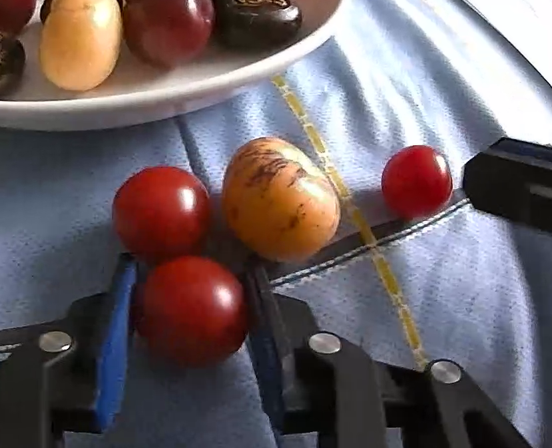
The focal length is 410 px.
| the point at (121,112) depth (from camera) (m) | 0.117 |
| the point at (200,147) depth estimate (m) | 0.155 |
| the point at (287,59) camera depth (m) | 0.134 |
